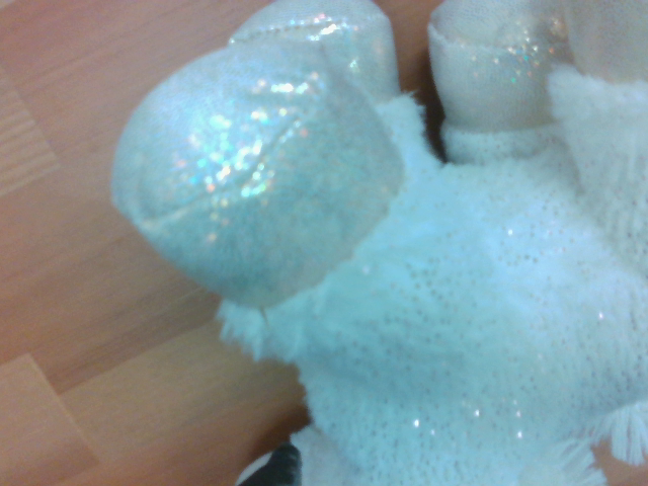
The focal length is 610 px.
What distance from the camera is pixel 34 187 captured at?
0.164m

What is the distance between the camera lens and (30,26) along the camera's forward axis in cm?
15.4

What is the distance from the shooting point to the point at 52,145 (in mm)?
161

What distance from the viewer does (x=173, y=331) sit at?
0.176 metres

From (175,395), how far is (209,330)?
2.3cm

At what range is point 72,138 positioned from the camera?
161 mm

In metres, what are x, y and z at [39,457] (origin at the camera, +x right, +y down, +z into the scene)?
(-0.085, 0.065, 0.184)

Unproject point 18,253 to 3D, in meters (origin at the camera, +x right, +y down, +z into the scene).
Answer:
(-0.083, 0.004, 0.168)

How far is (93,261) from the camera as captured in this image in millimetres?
170

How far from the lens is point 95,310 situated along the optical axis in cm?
17.4

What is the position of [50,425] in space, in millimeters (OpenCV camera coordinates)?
(-81, 55, 182)

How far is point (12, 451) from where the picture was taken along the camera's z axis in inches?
7.20

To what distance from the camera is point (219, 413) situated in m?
0.184

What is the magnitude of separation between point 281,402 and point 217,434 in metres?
0.022

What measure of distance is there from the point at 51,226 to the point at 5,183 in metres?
0.016

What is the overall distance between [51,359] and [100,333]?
1.6 centimetres

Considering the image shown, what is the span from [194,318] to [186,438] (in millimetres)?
38

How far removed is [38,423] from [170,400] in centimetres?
3.9
